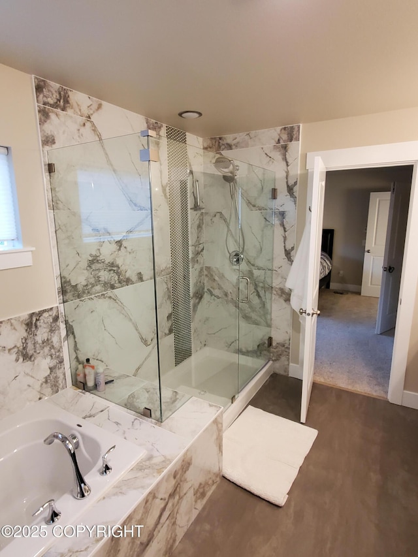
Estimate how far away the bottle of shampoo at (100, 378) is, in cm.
218.0
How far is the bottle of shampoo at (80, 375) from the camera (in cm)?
220.5
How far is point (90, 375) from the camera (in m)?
2.182
